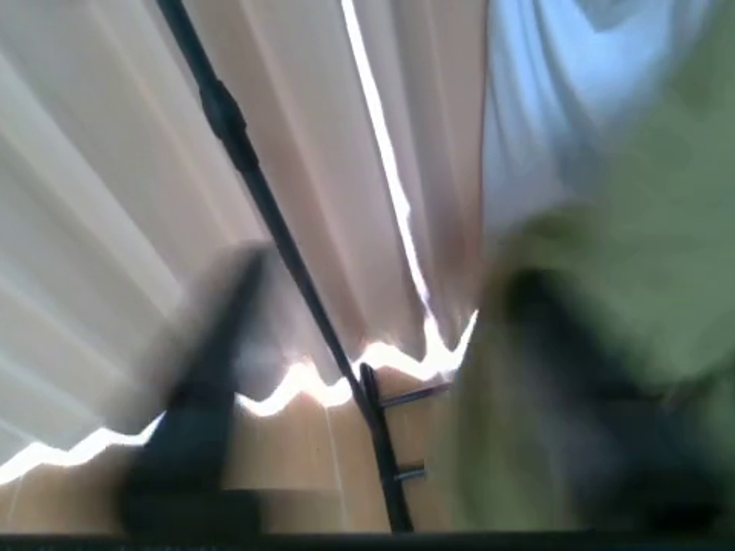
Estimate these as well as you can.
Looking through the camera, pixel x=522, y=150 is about 81.3cm away.
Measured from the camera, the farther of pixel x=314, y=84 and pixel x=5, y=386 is pixel x=5, y=386.
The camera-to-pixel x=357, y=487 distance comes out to 102.9cm.
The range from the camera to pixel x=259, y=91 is 69.6cm.
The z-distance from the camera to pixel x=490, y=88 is 75.3cm.
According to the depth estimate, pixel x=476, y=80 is 76.8cm from the camera.
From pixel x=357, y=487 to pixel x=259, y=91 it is 78.5cm.
